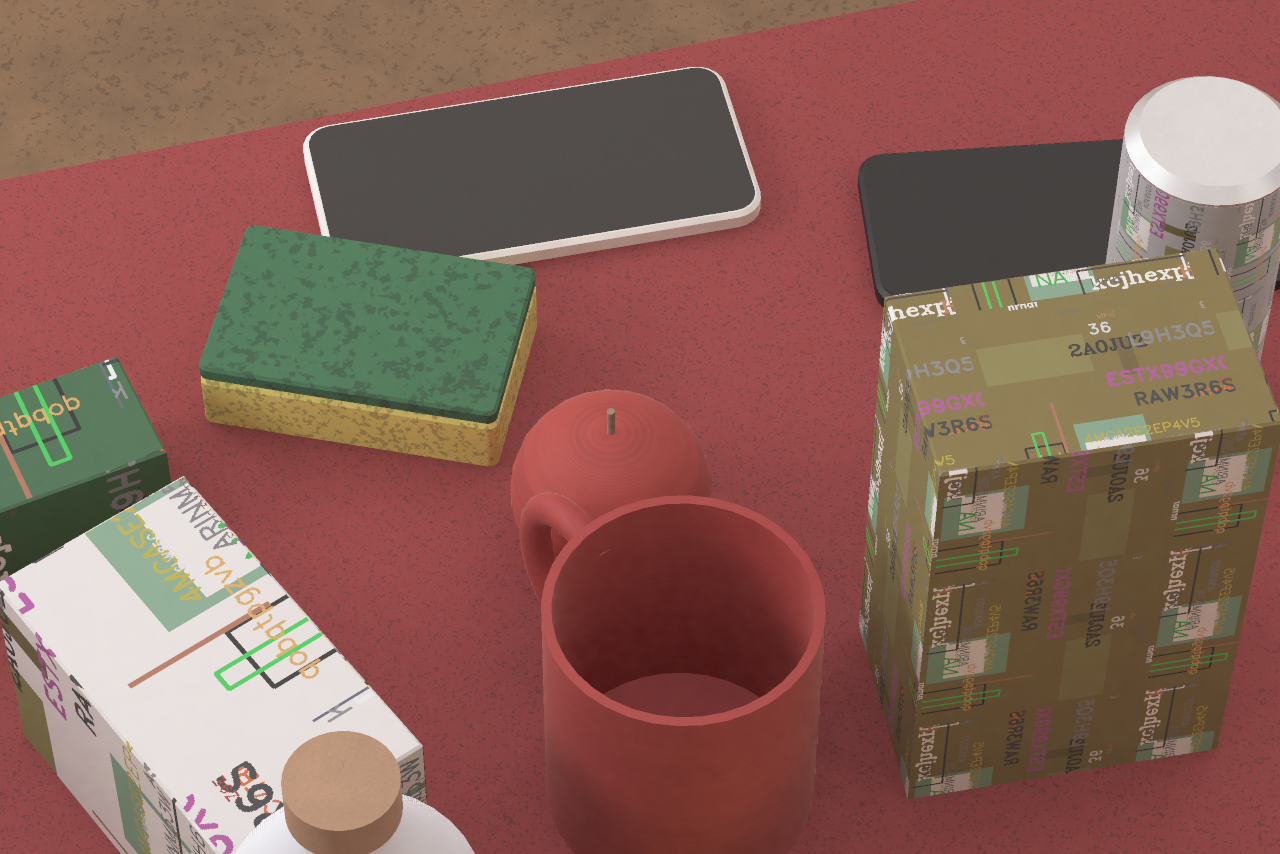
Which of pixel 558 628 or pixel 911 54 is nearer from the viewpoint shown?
pixel 558 628

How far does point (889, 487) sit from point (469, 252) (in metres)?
0.230

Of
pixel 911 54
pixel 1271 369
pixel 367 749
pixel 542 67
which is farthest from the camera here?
pixel 542 67

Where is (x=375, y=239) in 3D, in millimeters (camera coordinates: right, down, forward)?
(-89, -63, 1348)

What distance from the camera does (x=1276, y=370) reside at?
132.4 cm

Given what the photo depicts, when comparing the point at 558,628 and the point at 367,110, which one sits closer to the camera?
the point at 558,628

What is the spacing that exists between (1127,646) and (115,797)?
0.300 metres

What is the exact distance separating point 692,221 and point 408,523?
0.153 meters

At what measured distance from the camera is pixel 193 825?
3.672 feet

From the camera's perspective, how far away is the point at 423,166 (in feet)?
4.490

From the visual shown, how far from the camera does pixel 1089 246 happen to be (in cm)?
134.7

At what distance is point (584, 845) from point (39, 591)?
178 millimetres

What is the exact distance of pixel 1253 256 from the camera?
1.219 m

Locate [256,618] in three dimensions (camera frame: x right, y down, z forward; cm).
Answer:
(-11.1, 5.5, 116.3)

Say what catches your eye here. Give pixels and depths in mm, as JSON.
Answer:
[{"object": "mug", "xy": [676, 649], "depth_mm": 1233}, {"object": "phone", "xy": [540, 170], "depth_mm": 1368}]

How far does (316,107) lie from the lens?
8.833ft

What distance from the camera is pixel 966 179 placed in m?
1.366

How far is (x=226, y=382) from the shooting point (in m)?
1.289
